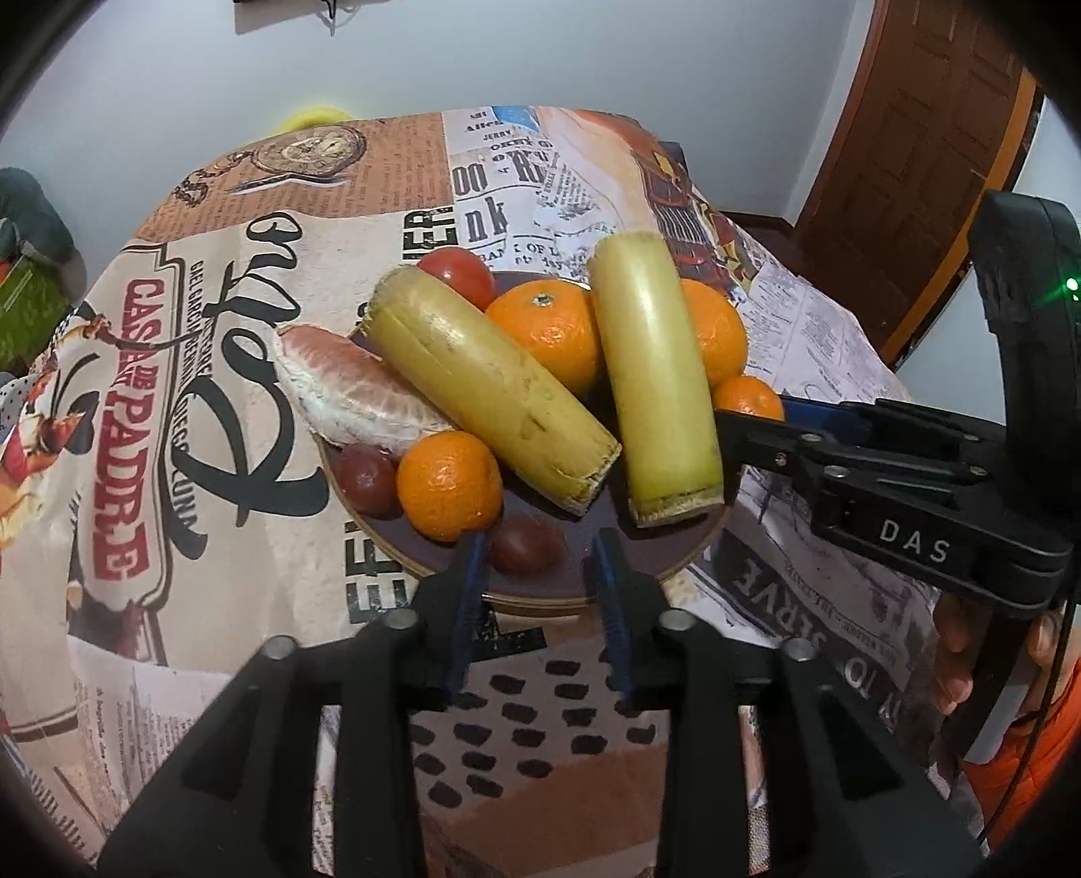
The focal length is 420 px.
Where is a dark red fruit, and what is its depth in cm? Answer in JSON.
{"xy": [525, 544], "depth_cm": 12.6}
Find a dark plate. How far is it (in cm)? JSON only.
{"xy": [675, 554], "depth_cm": 14.1}
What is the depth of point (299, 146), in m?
0.315
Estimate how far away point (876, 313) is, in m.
1.377
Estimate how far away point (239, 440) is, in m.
0.160
